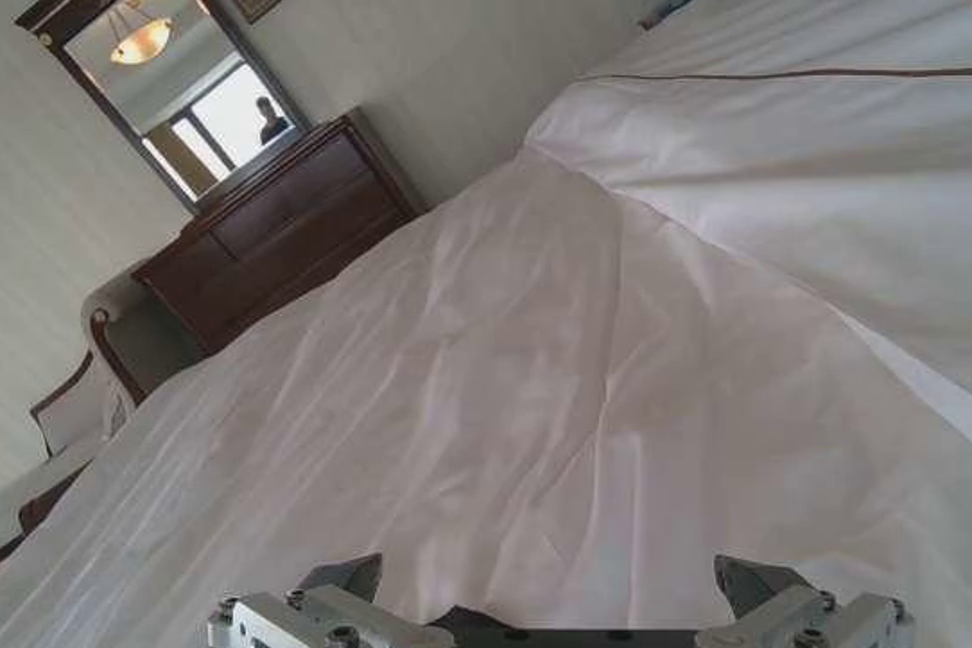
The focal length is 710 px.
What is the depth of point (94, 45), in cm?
295.6
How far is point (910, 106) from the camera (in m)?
0.45
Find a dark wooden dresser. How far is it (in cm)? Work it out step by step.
Location: (284, 232)
Edge pixels: (172, 311), (385, 158)
Span in the image = √((385 - 172)² + (311 - 158)²) = 262 px
Real span ≈ 115.0 cm
Depth = focal length × real span / span in the image = 710 × 115.0 / 262 = 311.6 cm
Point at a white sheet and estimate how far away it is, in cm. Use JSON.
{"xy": [551, 401], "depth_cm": 55.2}
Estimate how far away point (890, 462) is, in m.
0.33
